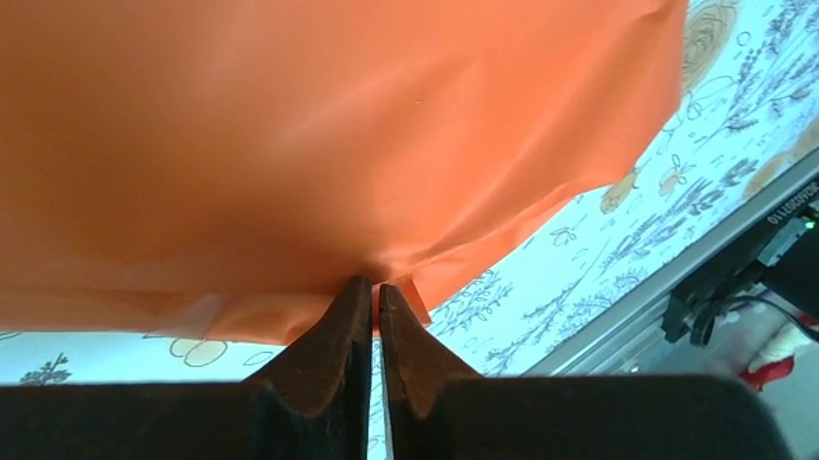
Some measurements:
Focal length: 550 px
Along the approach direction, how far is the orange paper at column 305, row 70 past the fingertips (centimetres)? around 1 cm
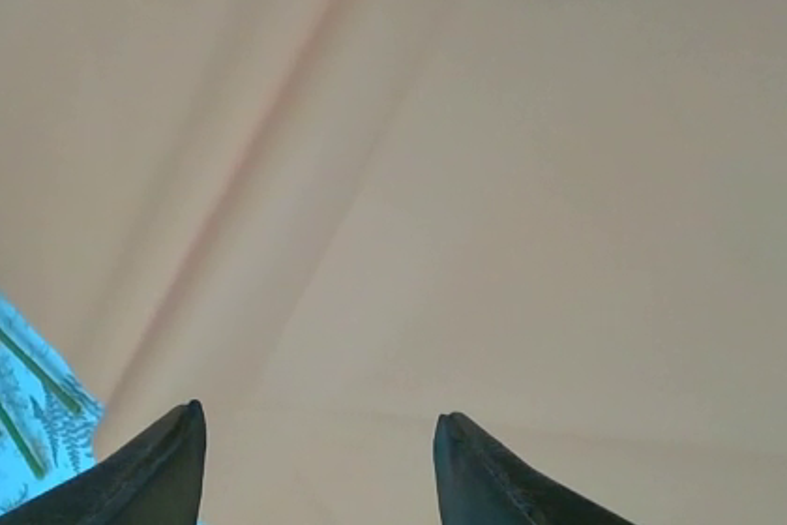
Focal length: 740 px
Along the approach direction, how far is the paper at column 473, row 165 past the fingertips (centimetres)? around 15 cm
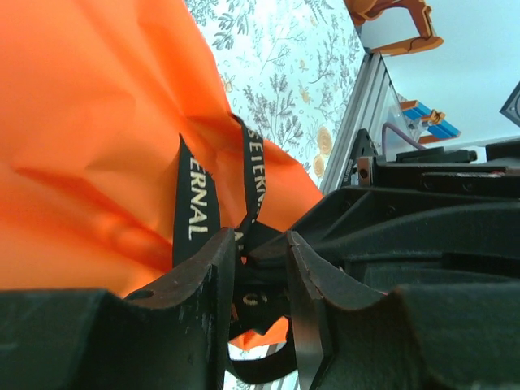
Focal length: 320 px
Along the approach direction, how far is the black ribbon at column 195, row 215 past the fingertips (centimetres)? around 2 cm
